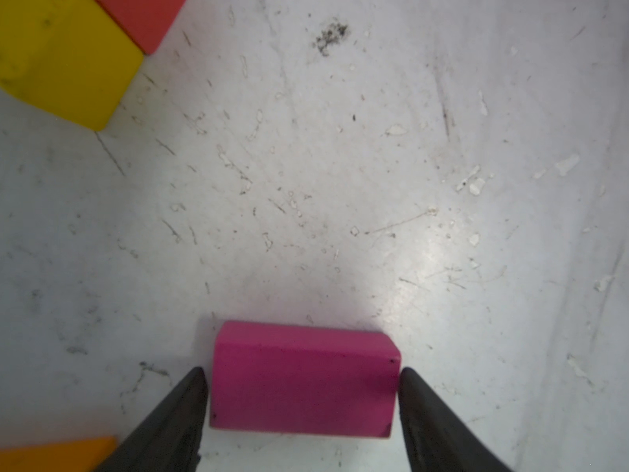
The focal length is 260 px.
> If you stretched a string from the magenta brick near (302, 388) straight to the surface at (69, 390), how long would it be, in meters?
0.085m
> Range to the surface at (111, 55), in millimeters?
73mm
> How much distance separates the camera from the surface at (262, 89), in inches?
3.5in
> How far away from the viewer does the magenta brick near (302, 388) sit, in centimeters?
8.7cm
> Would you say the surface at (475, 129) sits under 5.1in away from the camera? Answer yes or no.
yes
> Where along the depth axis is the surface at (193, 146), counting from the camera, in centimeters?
8.9cm
